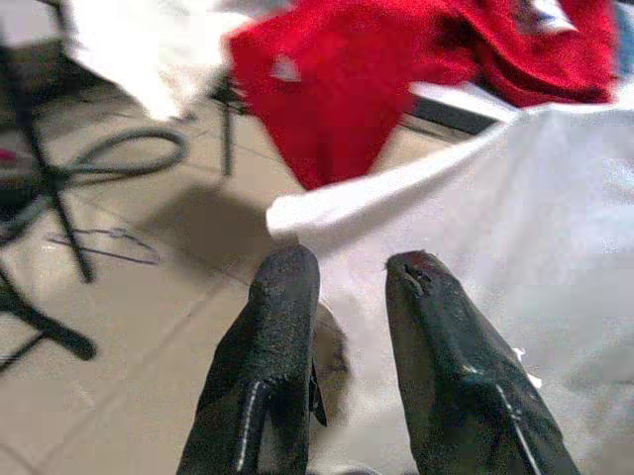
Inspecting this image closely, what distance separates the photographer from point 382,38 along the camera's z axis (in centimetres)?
30.1

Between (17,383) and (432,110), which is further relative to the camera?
(17,383)

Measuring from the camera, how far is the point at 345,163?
1.190 feet

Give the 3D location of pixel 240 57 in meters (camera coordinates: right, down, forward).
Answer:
(-0.069, -0.154, 0.346)

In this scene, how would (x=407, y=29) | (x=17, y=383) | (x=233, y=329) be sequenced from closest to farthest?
(x=233, y=329), (x=407, y=29), (x=17, y=383)

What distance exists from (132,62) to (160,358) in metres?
0.720

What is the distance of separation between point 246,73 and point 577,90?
268mm

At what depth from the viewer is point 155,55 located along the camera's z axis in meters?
0.377

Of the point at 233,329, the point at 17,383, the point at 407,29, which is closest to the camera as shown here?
the point at 233,329

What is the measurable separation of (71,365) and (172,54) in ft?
2.590

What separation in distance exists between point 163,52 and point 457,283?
39.1 centimetres

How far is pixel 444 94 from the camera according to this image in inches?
12.70

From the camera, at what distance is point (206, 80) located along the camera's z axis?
367mm

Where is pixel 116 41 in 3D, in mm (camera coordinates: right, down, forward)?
(-193, -185, 380)

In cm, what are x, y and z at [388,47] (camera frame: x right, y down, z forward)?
(5.1, -14.3, 30.3)

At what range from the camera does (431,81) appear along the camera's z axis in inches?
12.79

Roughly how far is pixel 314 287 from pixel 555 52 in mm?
350

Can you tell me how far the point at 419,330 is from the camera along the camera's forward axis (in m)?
0.069

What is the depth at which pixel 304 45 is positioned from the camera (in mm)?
326

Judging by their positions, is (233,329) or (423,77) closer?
(233,329)

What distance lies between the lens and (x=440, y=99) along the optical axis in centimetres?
31.9

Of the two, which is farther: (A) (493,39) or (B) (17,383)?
(B) (17,383)

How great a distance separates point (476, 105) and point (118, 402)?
0.873 m
